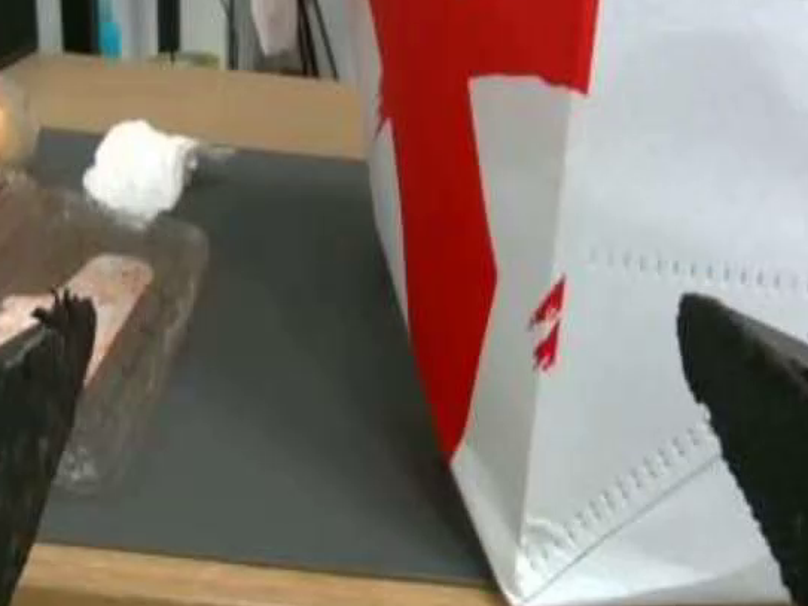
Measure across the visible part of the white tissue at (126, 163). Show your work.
Real span: about 7.0 cm
Opposite edges: (95, 151), (183, 187)
Apparent span = sqrt((183 - 95)^2 + (187 - 151)^2) = 95 px
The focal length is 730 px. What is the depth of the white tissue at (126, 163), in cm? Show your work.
Distance = focal length * real span / apparent span = 730 * 7.0 / 95 = 53.8 cm
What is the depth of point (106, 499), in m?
0.27
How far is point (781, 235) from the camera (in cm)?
21.6
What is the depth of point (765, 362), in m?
0.10
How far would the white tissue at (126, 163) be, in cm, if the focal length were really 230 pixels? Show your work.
Distance = focal length * real span / apparent span = 230 * 7.0 / 95 = 16.9 cm
